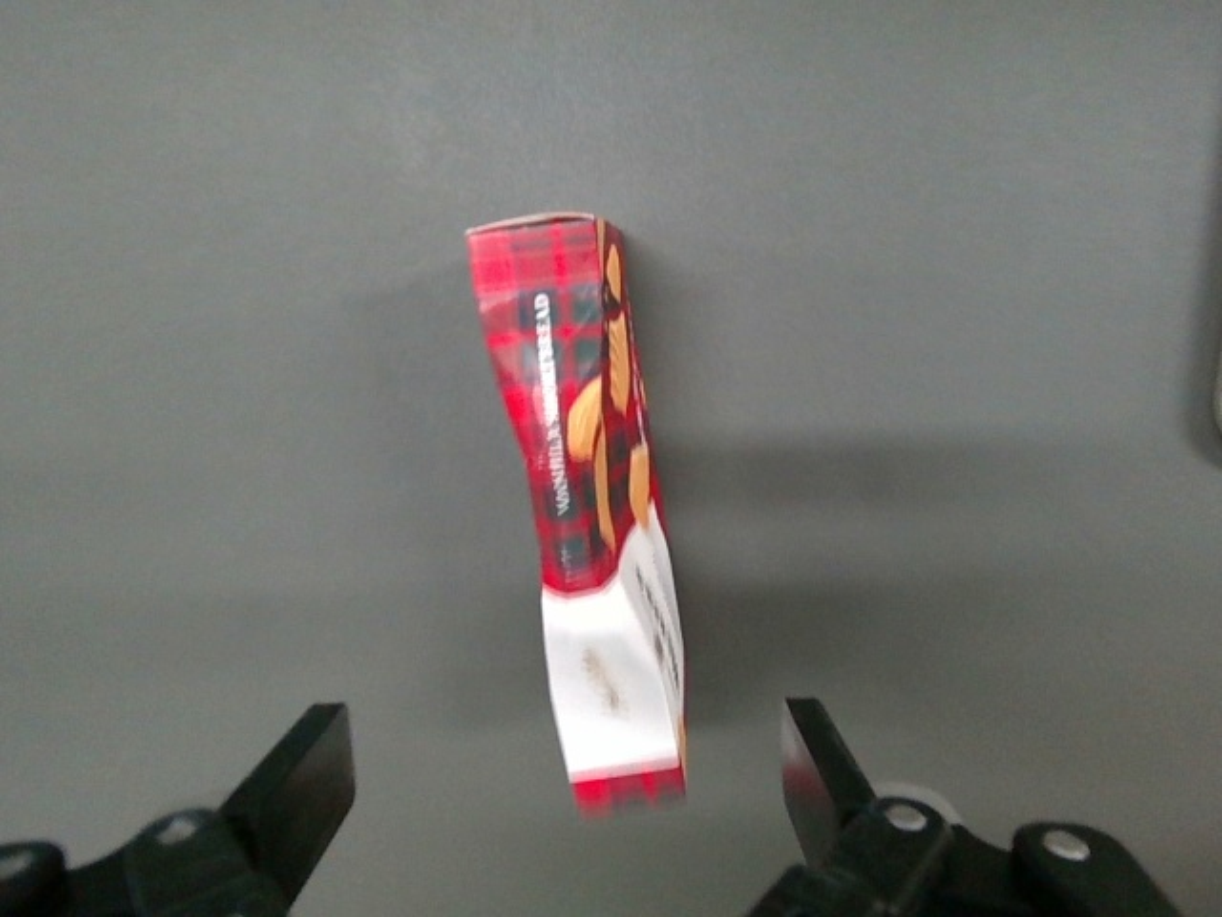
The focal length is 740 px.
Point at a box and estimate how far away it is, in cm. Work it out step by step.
Position in the image: (592, 480)
Edges: (540, 216), (628, 798)
Apparent size = √((628 − 540)² + (798 − 216)²) = 589 px
Real size ≈ 20.4 cm
Depth = focal length × real size / apparent size = 740 × 20.4 / 589 = 25.6 cm
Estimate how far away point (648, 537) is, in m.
0.311
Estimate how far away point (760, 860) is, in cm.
39.1
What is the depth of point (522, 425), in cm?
23.1
